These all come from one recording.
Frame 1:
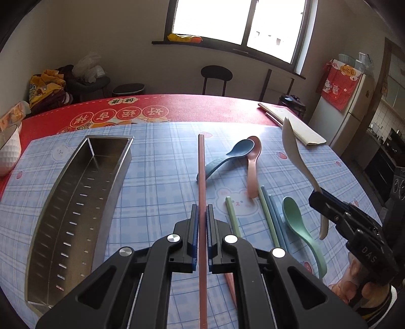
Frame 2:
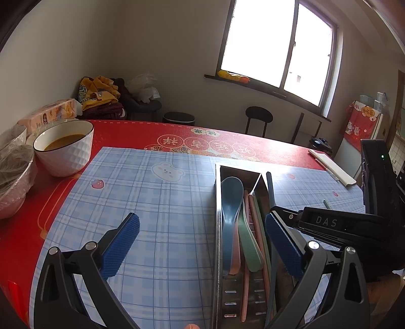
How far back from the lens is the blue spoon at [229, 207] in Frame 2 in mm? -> 213
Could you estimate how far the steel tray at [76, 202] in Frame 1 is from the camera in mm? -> 167
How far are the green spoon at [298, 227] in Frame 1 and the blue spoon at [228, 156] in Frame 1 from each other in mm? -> 163
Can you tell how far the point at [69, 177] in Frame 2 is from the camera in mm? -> 224
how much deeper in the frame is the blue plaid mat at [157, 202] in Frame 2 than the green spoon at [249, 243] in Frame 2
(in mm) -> 61
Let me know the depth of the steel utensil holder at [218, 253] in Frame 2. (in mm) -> 140
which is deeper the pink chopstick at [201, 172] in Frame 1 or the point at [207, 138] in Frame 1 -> point at [207, 138] in Frame 1
